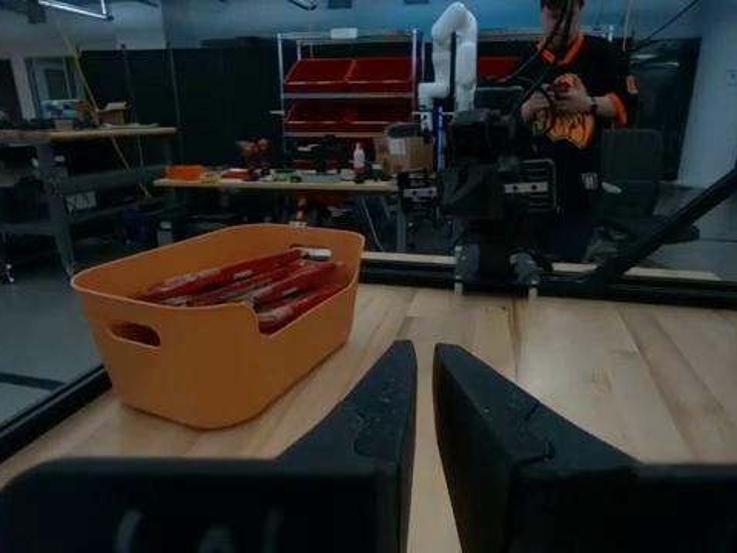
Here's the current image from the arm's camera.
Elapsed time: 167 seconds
1. Could you estimate how far the point at x=246, y=205 is from the camera? (in centimetres) Digits only.
359
2. What is the distance between the camera and the point at x=45, y=192? (in centimetres) Digits only.
353
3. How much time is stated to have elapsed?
The stated elapsed time is 167 seconds.
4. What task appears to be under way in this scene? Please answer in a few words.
Handling red packages with a gripper
5. What's the z-distance of the tub at x=218, y=331 from the camera? (in centimetres) Digits only.
39
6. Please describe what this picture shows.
The picture shows a workshop seen from behind a pair of dark gripper fingers, with an orange bin of red packages on a wooden table and a person standing in the background.
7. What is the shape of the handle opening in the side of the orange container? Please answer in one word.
Oval
8. Distance of the point at x=427, y=500 from the lens? (in centimetres) Digits only.
34
